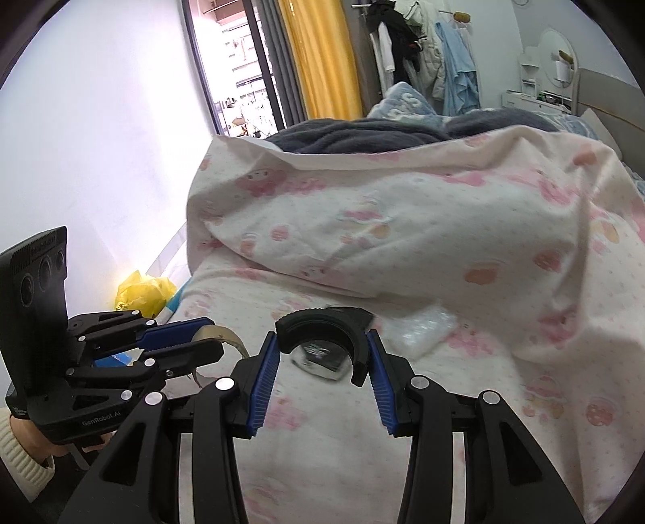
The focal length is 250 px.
Of the point at 148,383 and the point at 456,278, the more distant from the viewpoint is the point at 456,278.
From the camera's viewpoint, the closer of the point at 169,267 and the point at 294,319 is the point at 294,319.
Out of the point at 475,264 and the point at 223,178, the one further from the camera is the point at 223,178.
Along the camera's viewing axis, the point at 294,464 is 142 millimetres out.
